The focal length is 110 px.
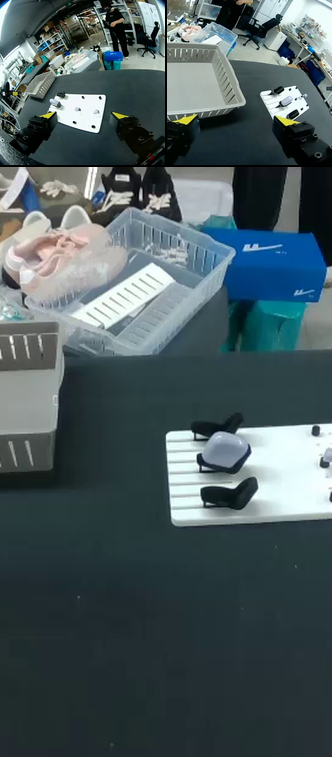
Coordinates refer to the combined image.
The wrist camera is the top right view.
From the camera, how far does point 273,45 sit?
2897 mm

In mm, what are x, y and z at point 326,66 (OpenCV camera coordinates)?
(2168, -399, 2336)

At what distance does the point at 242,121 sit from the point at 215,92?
124 millimetres

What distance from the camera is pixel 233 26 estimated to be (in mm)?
1741

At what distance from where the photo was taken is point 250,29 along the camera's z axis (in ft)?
7.949

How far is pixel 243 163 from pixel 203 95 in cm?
22.5

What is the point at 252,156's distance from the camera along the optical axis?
234mm

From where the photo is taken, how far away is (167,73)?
26.2 cm

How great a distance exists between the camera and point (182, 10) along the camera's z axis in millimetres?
2404

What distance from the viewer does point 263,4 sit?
2545 millimetres

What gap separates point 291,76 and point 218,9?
295.9 centimetres

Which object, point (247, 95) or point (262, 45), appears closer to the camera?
point (247, 95)

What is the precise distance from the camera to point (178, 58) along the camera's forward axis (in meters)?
0.297

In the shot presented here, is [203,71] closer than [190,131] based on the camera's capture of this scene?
No

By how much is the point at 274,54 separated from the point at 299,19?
1940mm

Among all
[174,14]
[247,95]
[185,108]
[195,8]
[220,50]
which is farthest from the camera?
[195,8]

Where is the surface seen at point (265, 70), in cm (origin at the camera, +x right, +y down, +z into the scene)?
(8.6, -6.4, 54.8)

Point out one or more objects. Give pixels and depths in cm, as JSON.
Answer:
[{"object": "case", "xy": [286, 101], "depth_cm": 37.2}]
